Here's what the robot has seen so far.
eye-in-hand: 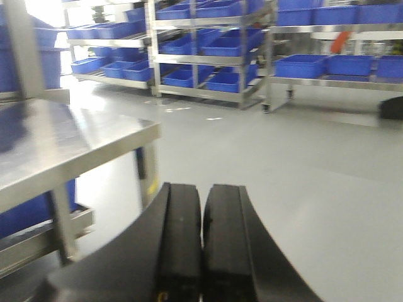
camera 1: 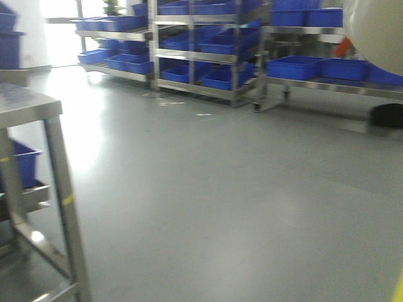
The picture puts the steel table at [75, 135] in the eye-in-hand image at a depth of 0.7 meters.
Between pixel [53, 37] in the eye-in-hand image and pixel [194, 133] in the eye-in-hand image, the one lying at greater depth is pixel [194, 133] in the eye-in-hand image.
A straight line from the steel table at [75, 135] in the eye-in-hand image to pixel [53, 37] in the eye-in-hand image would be 0.7 meters long.
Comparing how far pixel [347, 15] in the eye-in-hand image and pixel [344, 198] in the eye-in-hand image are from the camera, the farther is pixel [347, 15] in the eye-in-hand image.
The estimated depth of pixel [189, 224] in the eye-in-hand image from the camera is 0.1 meters.
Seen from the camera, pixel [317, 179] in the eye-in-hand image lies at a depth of 1.8 meters.
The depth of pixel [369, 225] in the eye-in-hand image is 1.5 meters.
